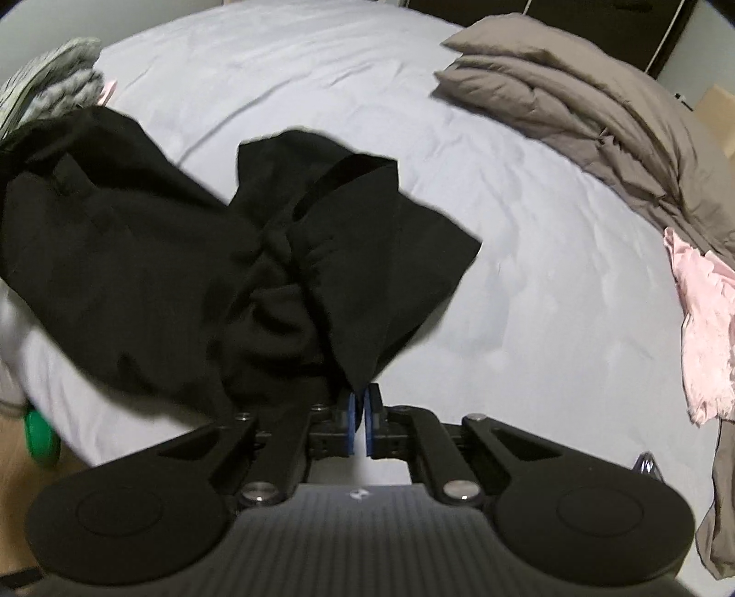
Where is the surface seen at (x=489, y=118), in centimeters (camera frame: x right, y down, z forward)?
(22.7, -34.3, 52.0)

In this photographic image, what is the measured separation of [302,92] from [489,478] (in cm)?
51.4

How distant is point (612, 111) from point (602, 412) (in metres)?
0.571

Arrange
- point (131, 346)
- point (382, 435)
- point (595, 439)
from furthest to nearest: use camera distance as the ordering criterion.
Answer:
point (595, 439), point (131, 346), point (382, 435)

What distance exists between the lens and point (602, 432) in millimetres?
254

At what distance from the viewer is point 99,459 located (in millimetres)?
171

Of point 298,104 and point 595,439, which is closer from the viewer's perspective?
point 595,439

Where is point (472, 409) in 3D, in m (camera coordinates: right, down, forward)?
(0.083, 0.076, 0.246)

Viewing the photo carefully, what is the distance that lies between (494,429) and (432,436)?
0.018 m

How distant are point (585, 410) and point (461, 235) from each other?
0.675 feet

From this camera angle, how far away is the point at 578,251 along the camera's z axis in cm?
37.8

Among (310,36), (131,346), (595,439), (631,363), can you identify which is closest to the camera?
(131,346)

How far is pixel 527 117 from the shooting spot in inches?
19.44

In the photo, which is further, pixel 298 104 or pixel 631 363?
pixel 298 104

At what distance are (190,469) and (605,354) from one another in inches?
15.13

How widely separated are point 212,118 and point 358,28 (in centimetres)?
62.6

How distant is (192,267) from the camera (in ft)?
0.676

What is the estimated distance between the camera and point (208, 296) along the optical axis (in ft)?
0.651

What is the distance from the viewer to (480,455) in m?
0.074

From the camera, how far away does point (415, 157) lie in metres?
0.395

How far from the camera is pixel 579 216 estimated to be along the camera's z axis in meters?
0.424

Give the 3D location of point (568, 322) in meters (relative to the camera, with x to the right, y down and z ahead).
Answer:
(0.212, 0.013, 0.312)

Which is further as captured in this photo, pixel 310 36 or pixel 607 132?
pixel 310 36
